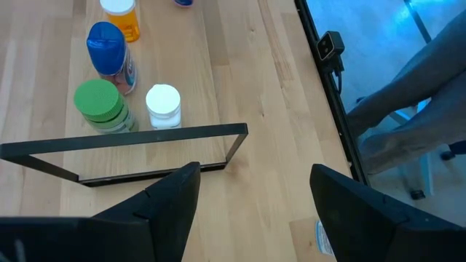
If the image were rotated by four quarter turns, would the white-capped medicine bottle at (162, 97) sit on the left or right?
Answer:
left
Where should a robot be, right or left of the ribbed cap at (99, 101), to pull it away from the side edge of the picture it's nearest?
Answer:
right
